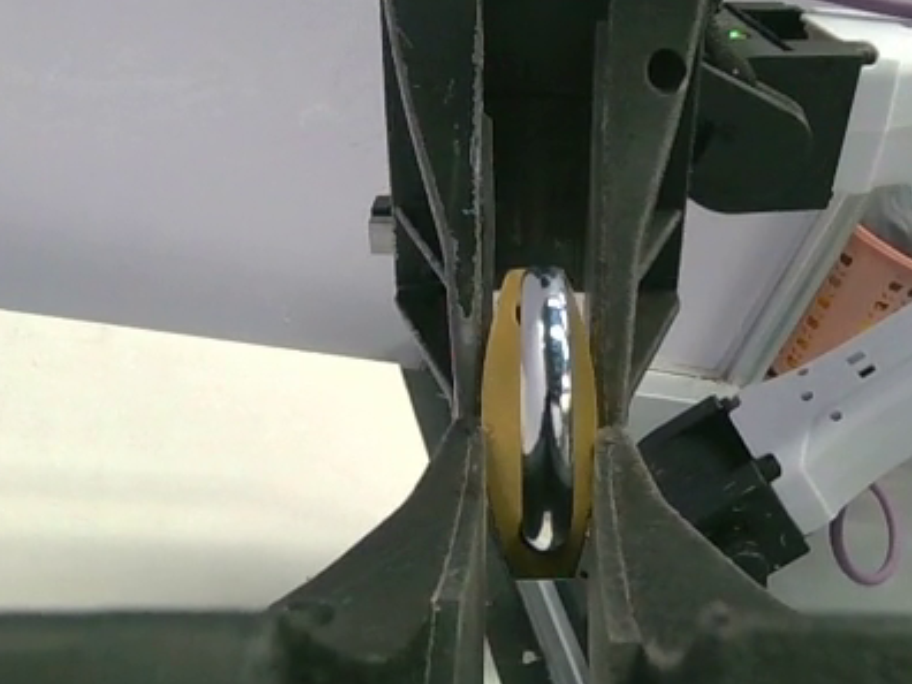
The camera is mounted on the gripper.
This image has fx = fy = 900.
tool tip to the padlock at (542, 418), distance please 2 cm
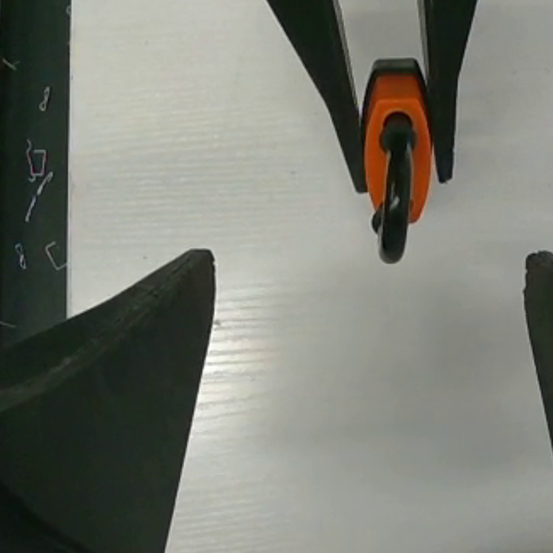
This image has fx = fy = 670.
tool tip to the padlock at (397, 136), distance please 5 cm
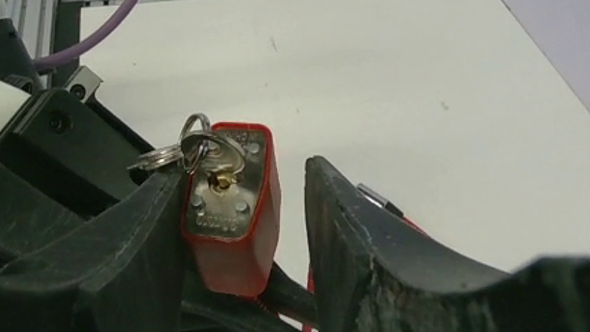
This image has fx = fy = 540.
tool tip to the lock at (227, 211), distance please 3 cm
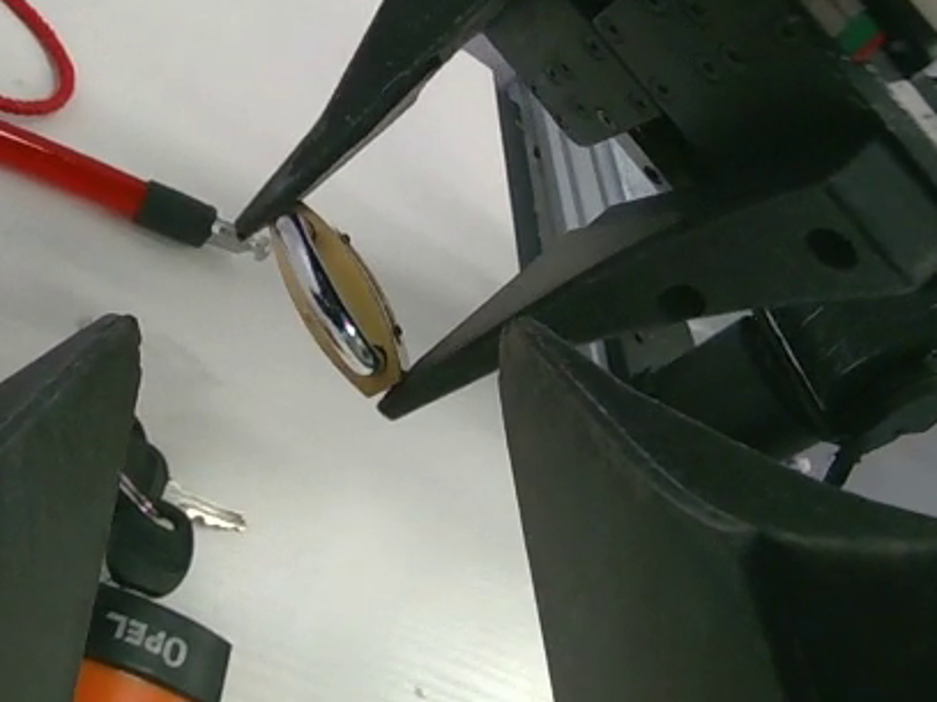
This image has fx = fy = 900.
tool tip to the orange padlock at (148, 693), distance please 10 cm
